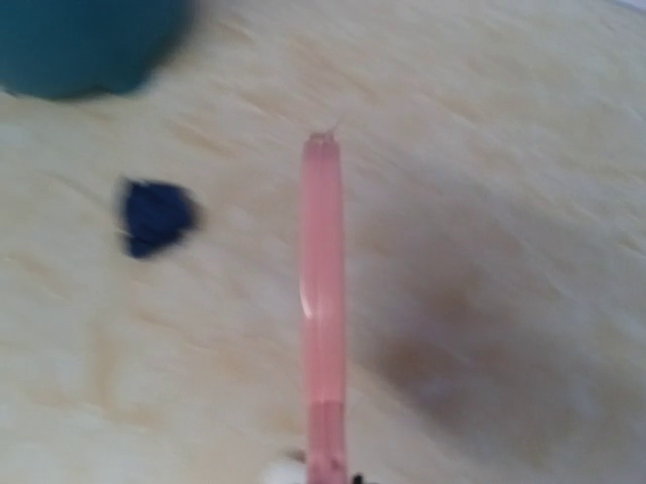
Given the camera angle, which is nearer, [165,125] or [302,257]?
[302,257]

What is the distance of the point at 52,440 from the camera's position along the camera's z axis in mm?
263

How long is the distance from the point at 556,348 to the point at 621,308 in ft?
0.171

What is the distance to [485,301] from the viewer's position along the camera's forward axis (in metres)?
0.289

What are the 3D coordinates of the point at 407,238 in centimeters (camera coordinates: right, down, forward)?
(5.5, -0.2, 31.3)

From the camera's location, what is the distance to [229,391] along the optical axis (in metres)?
0.273

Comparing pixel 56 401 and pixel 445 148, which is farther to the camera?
pixel 445 148

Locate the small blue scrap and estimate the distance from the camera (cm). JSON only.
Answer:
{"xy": [156, 216], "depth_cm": 32.5}

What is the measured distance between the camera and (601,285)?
289 mm

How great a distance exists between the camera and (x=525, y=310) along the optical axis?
285 millimetres

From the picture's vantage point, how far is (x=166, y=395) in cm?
27.3

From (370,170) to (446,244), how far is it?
7.2 cm

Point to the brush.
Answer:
(323, 303)

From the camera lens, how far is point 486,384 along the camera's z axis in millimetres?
266

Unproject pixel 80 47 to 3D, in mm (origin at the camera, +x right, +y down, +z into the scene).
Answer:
(-165, -135, 326)

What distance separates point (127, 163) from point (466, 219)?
0.237m

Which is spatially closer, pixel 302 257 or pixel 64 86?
pixel 302 257

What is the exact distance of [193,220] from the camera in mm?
327

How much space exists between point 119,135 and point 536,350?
1.051ft
